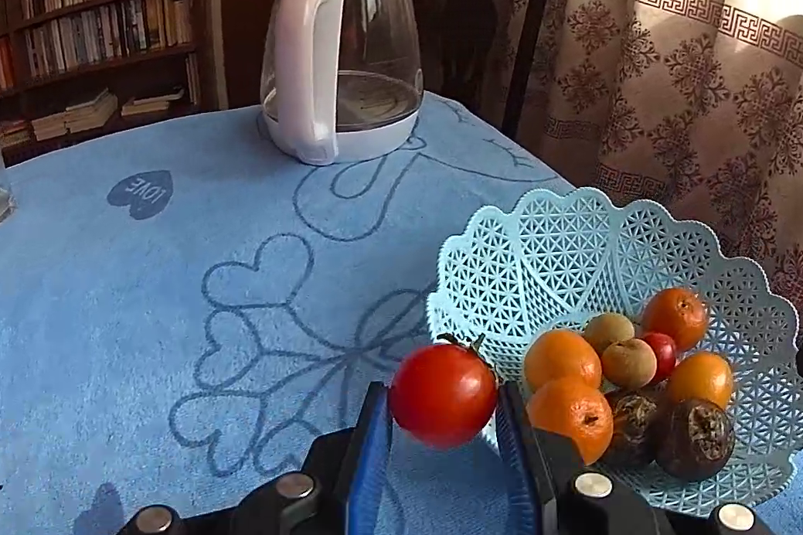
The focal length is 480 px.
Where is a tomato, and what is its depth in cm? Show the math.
Position in the image: (443, 396)
Endpoints: (400, 368), (488, 421)
Apparent size = √((488 - 400)² + (421 - 368)²) = 103 px
True size ≈ 2.6 cm
Distance from the camera = focal length × true size / apparent size = 480 × 2.6 / 103 = 12.1 cm
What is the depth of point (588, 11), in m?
0.942
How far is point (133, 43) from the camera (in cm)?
135.9
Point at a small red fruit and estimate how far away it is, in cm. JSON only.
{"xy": [659, 353], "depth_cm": 23.4}
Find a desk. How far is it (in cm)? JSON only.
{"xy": [101, 305], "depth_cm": 24.6}
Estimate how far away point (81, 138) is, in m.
1.429
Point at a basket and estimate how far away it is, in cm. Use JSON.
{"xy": [526, 259], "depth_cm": 28.6}
